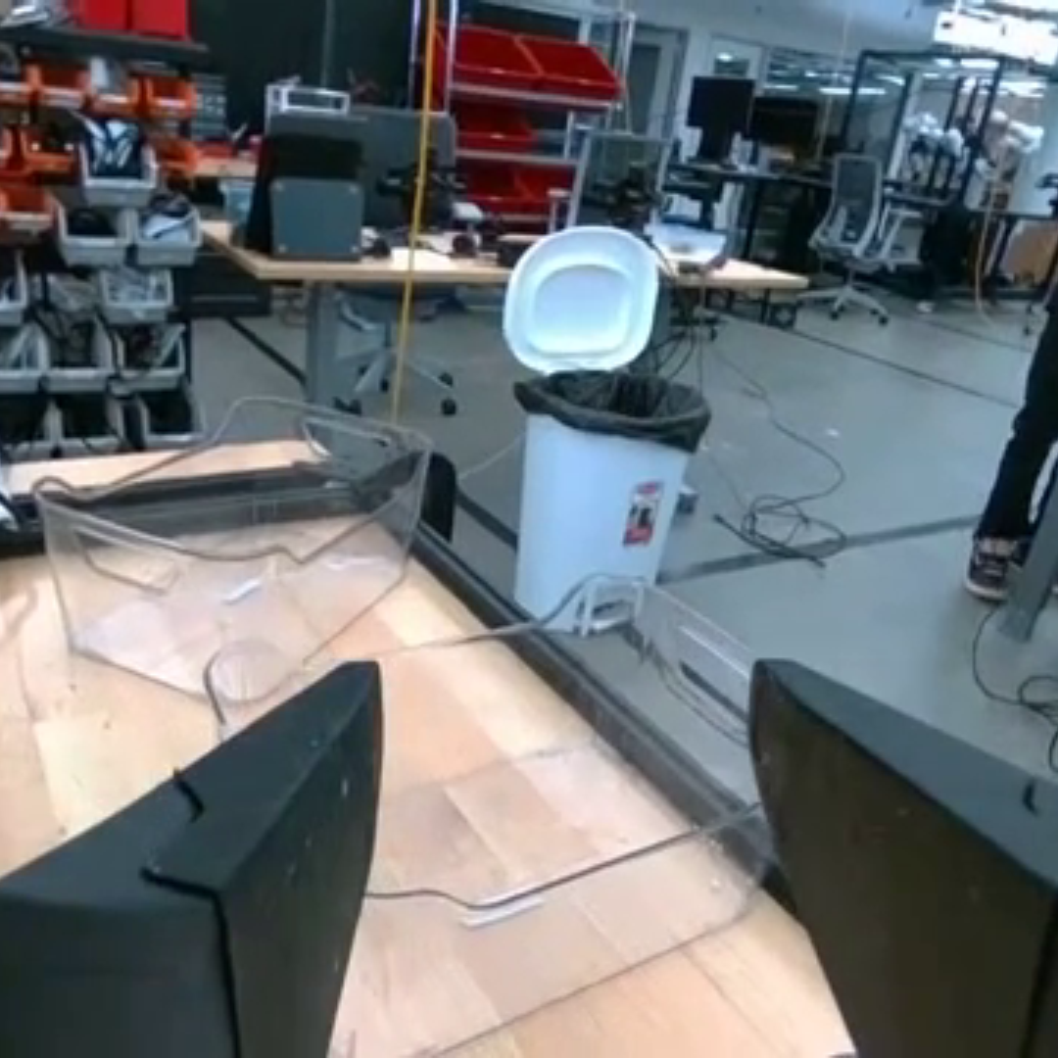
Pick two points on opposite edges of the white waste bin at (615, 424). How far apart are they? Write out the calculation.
True size ≈ 83.3 cm
Edge pixels: (602, 229), (613, 573)
Size in pixels = √((613 - 602)² + (573 - 229)²) = 344 px
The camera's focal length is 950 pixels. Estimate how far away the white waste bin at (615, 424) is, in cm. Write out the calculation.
Depth = focal length · true size / size in pixels = 950 · 83.3 / 344 = 230.0 cm
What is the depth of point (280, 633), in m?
0.632
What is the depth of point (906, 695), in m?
2.276
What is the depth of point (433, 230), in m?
2.986
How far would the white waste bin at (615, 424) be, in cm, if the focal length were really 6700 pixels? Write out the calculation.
Depth = focal length · true size / size in pixels = 6700 · 83.3 / 344 = 1622.4 cm
